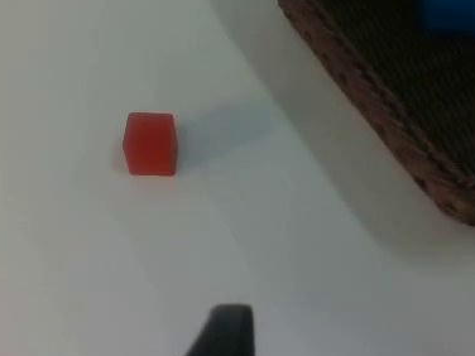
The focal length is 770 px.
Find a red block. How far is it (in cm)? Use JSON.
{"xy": [150, 143], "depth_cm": 47.1}
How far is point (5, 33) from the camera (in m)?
0.579
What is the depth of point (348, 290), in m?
0.441
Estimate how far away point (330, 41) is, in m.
0.472
